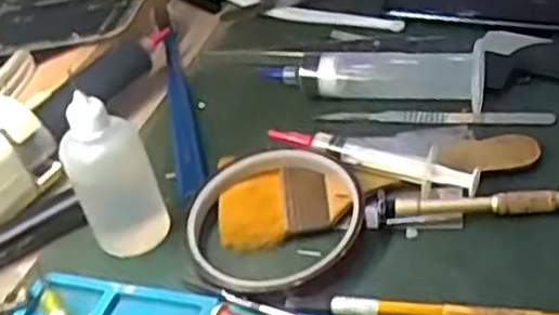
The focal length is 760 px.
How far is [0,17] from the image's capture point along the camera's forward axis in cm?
56.7

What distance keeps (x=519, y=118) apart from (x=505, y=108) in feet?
0.036

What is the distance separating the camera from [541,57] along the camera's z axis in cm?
43.3

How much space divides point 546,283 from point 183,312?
0.160m

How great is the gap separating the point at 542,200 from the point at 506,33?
149mm

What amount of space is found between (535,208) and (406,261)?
6.7 cm

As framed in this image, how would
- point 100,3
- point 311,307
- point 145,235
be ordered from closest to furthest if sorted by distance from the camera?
point 311,307
point 145,235
point 100,3

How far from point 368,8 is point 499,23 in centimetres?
9.0

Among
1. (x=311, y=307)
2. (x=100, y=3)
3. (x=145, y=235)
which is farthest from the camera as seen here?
(x=100, y=3)

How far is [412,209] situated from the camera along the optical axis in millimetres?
353

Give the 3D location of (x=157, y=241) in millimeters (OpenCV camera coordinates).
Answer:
(-58, 41, 378)

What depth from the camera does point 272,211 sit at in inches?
14.62

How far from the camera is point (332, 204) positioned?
37.4 cm

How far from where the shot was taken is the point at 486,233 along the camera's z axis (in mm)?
345

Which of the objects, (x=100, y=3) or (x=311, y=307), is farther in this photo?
(x=100, y=3)

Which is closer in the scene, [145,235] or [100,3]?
[145,235]

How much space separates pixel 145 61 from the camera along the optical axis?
0.457 metres

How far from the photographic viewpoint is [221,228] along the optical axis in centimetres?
37.2

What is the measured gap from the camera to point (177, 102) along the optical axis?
455 mm

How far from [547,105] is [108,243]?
0.239 metres

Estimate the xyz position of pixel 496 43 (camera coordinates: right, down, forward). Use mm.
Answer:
(132, -69, 448)

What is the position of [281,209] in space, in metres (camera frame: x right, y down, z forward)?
(0.002, 0.025, 0.372)
